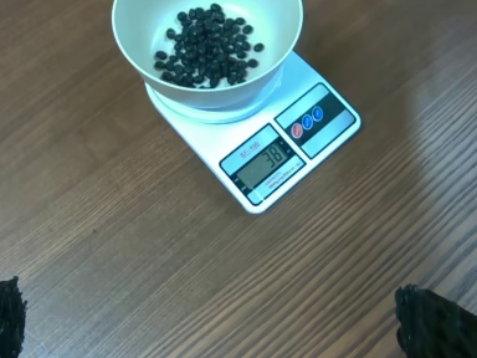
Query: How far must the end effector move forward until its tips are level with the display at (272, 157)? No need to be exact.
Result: 28 centimetres
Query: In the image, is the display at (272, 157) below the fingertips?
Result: no
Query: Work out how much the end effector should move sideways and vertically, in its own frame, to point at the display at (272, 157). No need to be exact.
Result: 5 centimetres right, 10 centimetres down
